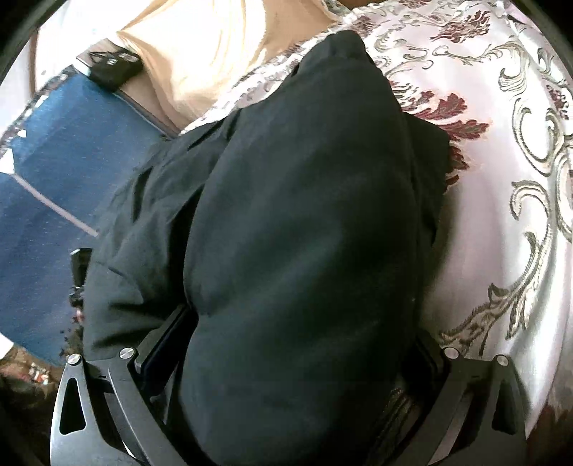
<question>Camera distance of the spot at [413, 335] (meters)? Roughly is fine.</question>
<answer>0.07</answer>
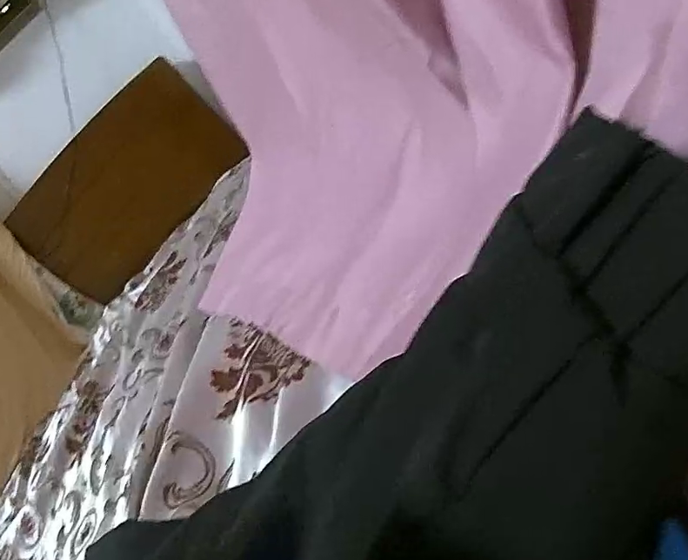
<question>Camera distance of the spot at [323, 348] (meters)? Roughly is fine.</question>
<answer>0.30</answer>
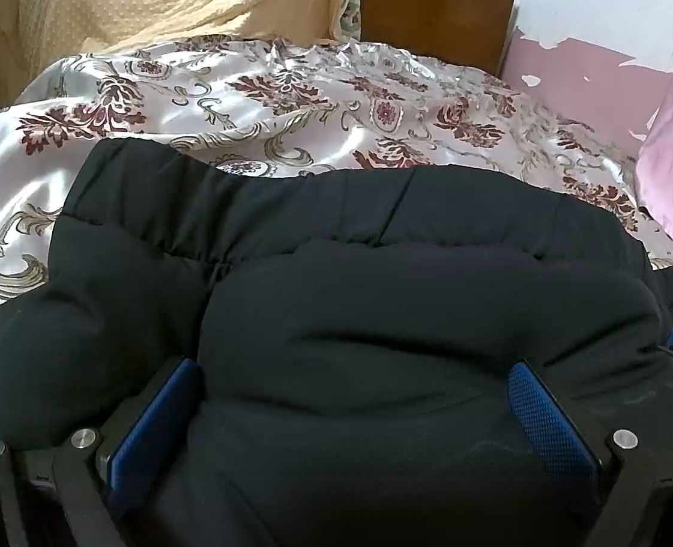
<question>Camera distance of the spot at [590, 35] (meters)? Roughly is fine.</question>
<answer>0.91</answer>
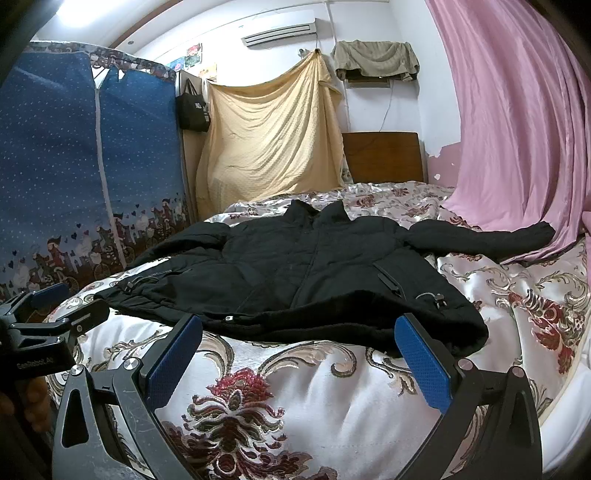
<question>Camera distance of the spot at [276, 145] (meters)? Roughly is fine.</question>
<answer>1.64</answer>
